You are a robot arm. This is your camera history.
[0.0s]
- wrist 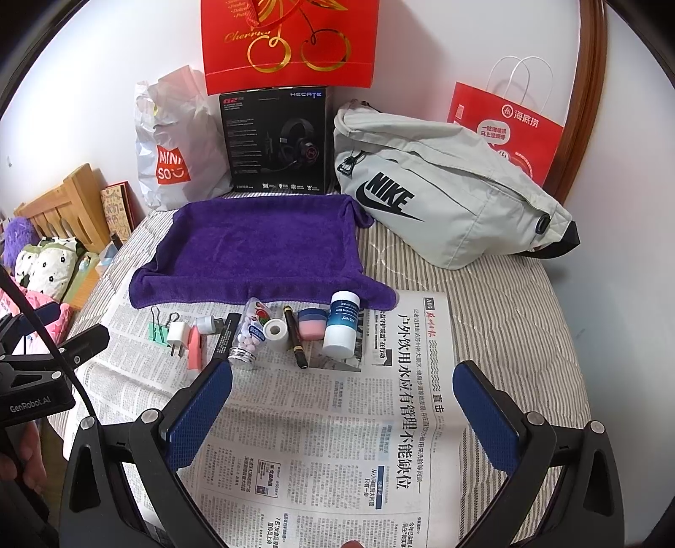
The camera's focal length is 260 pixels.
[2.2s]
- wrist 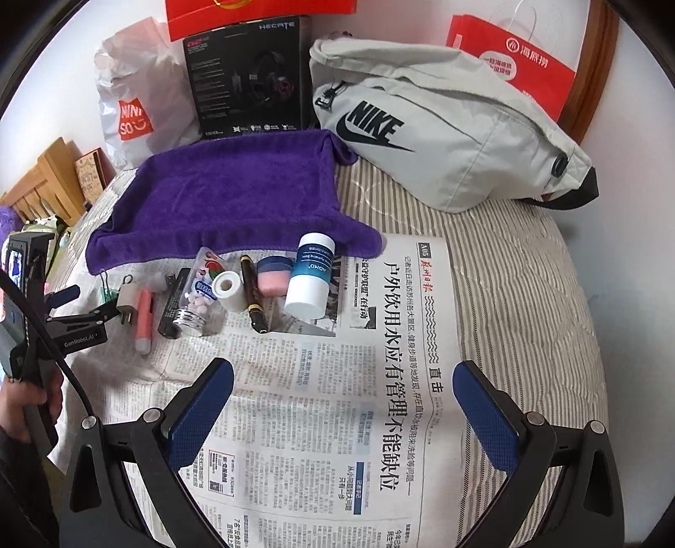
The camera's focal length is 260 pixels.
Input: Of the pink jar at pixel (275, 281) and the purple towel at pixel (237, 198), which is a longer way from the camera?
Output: The purple towel.
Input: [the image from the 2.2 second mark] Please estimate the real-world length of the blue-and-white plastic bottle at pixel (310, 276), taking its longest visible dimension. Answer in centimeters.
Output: 8.3cm.
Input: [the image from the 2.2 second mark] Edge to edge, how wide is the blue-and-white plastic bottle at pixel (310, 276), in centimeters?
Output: 3.5cm.
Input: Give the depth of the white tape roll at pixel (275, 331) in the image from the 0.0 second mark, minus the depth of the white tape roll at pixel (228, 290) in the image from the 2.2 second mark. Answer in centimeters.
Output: 7.0cm.
